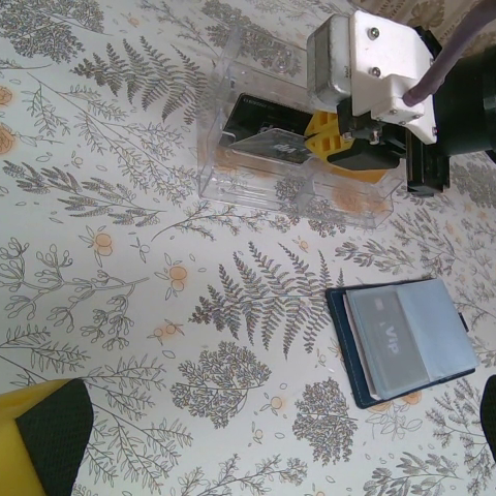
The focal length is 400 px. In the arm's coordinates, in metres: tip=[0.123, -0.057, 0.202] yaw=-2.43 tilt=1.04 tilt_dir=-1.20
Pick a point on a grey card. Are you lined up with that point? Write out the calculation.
Grey card: pixel (390, 341)
Going straight down, the gripper lands at: (125, 439)
Offset right in the picture ≈ 0.215 m
Offset up in the picture ≈ 0.084 m
Picture right, in the arm's axes = (cos(yaw), sin(yaw)) = (cos(-2.43), sin(-2.43)) = (-0.757, -0.653)
Picture up, in the arm's axes = (-sin(yaw), cos(yaw)) = (0.653, -0.757)
Move = offset right · picture right + offset up · picture up = 0.215 · (-0.757, -0.653) + 0.084 · (0.653, -0.757) = (-0.108, -0.204) m
New position = tip + move = (0.123, -0.057) + (-0.108, -0.204) = (0.015, -0.261) m
Distance to move = √((-0.108)² + (-0.204)²) = 0.231 m
Lined up (within 0.02 m)? 0.231 ≥ 0.02, so no
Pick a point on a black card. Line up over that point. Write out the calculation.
Black card: pixel (266, 132)
Going straight down, the gripper lands at: (125, 439)
Offset right in the picture ≈ 0.062 m
Offset up in the picture ≈ 0.225 m
Picture right, in the arm's axes = (cos(yaw), sin(yaw)) = (cos(-2.43), sin(-2.43)) = (-0.757, -0.653)
Picture up, in the arm's axes = (-sin(yaw), cos(yaw)) = (0.653, -0.757)
Move = offset right · picture right + offset up · picture up = 0.062 · (-0.757, -0.653) + 0.225 · (0.653, -0.757) = (0.100, -0.211) m
New position = tip + move = (0.123, -0.057) + (0.100, -0.211) = (0.223, -0.268) m
Distance to move = √(0.100² + (-0.211)²) = 0.233 m
Lined up before moving (within 0.02 m)? 0.233 ≥ 0.02, so no
